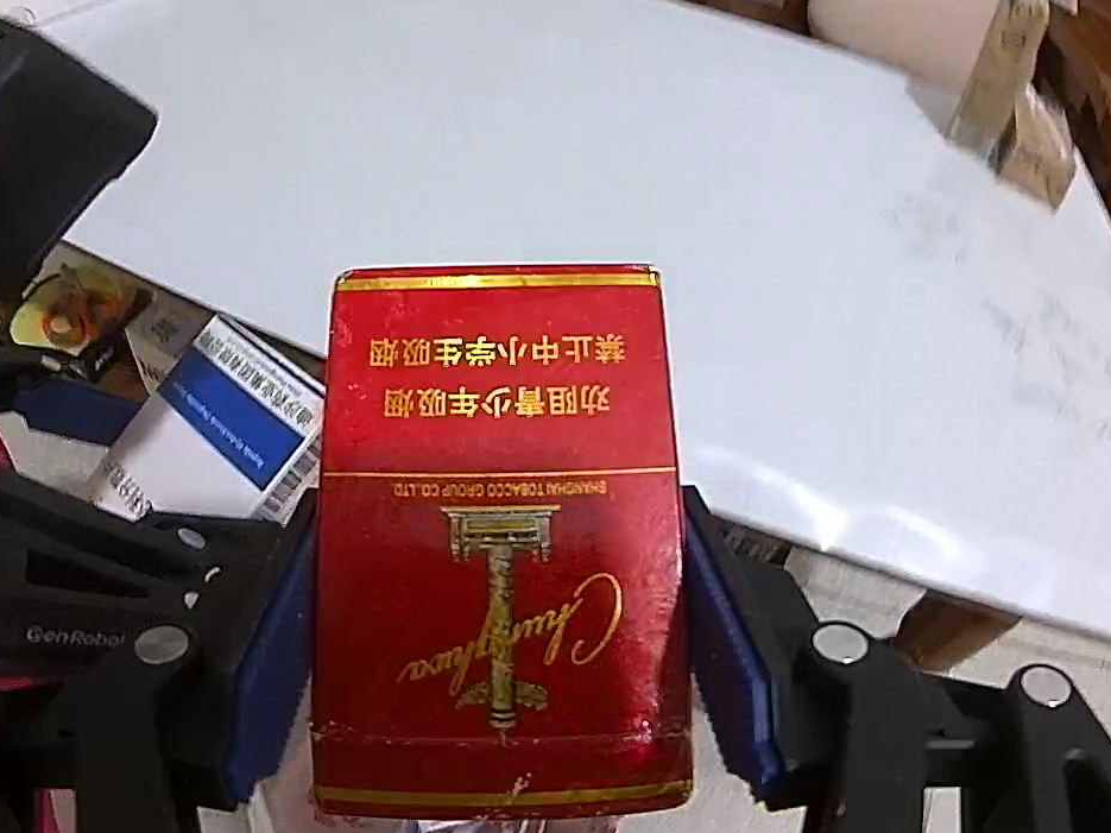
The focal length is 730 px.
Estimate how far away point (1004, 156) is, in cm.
43.5
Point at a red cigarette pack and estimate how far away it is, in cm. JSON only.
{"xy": [502, 660], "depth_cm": 9.1}
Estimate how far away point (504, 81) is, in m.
0.463
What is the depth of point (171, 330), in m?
0.618
